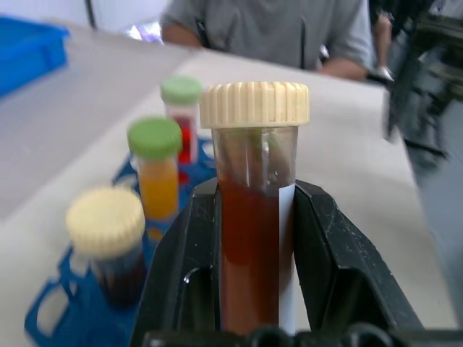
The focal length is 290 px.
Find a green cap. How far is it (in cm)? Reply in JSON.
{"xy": [155, 137], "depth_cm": 17.9}
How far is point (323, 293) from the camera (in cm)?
6.4
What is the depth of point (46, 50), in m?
0.449
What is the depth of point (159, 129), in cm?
18.6
